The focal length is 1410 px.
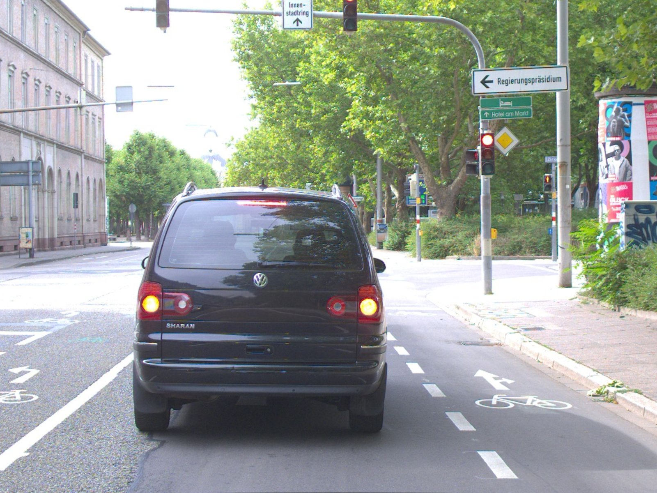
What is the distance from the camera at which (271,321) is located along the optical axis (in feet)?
29.6

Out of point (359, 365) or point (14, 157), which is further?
point (14, 157)

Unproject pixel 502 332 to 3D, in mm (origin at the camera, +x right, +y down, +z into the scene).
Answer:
(2392, 1176, 19386)

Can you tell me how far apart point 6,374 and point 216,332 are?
505 cm

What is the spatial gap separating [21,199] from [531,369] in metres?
52.3

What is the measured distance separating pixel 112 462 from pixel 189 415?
4.03ft

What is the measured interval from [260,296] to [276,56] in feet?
206

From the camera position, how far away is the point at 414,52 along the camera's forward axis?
2325 inches

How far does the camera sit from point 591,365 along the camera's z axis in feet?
46.5

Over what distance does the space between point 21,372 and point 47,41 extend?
196ft

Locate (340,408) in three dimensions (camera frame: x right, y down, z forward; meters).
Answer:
(0.08, 1.14, 10.00)

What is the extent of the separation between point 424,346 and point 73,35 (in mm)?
65504

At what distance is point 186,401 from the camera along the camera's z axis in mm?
9121

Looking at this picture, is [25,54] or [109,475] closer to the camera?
[109,475]

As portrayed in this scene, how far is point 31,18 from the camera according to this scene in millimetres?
66955

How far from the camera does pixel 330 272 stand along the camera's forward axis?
358 inches

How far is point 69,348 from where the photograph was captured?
53.7 ft

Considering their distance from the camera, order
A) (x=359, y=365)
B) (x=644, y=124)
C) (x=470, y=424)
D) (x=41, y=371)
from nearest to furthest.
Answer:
(x=359, y=365) < (x=470, y=424) < (x=41, y=371) < (x=644, y=124)

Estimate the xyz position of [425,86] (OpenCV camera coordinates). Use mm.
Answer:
(3444, -5641, 50112)

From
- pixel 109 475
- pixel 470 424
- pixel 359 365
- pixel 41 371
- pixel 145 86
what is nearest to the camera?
pixel 109 475

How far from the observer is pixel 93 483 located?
316 inches

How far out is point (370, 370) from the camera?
9.07m

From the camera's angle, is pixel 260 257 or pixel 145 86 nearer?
pixel 260 257
